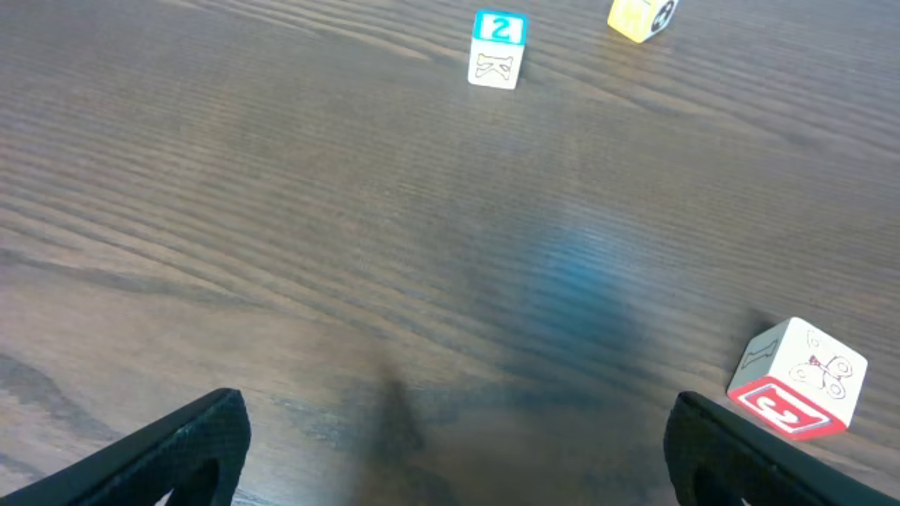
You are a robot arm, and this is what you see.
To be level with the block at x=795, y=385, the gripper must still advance 55 millimeters.
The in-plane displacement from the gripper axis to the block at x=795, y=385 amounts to 123 millimeters to the right and 42 millimeters down.
